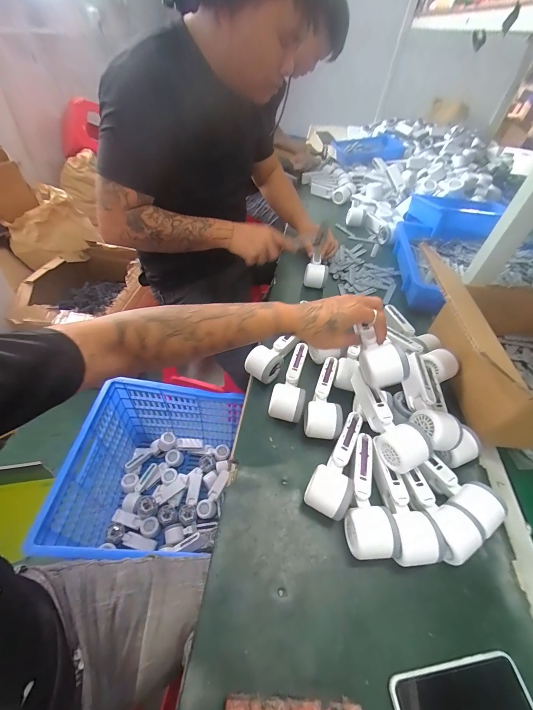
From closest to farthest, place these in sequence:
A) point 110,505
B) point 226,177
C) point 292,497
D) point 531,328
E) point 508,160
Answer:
point 292,497, point 531,328, point 226,177, point 110,505, point 508,160

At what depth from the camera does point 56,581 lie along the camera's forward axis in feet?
1.513

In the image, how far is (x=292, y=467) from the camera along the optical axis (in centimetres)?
48.2

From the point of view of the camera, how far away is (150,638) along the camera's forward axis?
17.74 inches

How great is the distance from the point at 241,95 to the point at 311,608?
33.71 inches

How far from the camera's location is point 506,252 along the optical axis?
0.567 meters

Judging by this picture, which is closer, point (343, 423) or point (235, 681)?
point (235, 681)

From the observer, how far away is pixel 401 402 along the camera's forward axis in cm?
51.4

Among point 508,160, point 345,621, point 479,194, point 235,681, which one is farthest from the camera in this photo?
point 508,160

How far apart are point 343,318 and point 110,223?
512mm

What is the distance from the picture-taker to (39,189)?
57.53 inches

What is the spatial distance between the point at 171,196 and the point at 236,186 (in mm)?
193

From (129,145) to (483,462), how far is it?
0.921 meters

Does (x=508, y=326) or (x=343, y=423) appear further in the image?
(x=508, y=326)

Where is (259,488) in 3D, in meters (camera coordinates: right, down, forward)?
(-0.011, 0.199, 0.455)

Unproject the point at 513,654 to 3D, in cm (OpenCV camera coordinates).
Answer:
(27.9, 33.8, 34.3)

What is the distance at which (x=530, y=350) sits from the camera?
2.152ft

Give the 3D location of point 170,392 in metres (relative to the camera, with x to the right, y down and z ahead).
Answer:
(-0.301, 0.117, 0.955)

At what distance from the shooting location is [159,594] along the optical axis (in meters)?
0.482

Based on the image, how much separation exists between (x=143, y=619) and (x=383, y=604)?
35.2 centimetres

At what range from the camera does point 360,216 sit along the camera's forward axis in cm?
107.2

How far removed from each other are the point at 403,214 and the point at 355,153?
687mm

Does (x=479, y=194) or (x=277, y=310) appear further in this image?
(x=479, y=194)
